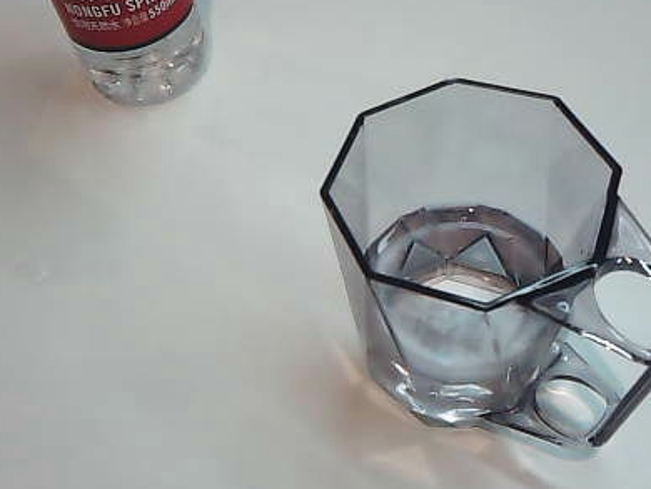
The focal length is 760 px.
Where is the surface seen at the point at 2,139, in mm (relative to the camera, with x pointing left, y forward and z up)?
(155, 367, 51)

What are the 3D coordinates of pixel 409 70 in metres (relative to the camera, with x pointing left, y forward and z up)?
(-0.042, 0.379, 0.087)

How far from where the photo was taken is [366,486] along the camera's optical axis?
26.4cm

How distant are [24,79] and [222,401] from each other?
21.2 cm

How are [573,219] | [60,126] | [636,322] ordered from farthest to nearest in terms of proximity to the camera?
[60,126] → [636,322] → [573,219]

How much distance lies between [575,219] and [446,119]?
4.9 cm

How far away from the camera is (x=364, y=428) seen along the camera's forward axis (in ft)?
0.905

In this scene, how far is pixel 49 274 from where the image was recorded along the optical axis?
12.68 inches

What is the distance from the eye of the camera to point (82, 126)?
36.9cm

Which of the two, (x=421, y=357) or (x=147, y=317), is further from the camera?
(x=147, y=317)

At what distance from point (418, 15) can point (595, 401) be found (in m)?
0.233

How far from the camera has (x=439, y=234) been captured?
0.902ft

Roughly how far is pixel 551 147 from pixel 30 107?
0.266 metres

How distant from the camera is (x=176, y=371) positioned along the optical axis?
29.4 cm

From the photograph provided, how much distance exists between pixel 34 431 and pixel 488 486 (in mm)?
166

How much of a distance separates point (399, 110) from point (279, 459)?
0.429ft

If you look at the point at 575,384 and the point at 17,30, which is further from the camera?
the point at 17,30

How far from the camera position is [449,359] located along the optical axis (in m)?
0.228

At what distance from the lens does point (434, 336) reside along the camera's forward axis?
21.5cm

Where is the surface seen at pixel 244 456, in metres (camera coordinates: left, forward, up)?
(0.029, 0.273, -0.076)

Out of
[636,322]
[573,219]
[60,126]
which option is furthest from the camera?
[60,126]

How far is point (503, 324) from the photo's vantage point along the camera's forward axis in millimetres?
204

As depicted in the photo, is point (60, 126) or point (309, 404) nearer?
point (309, 404)
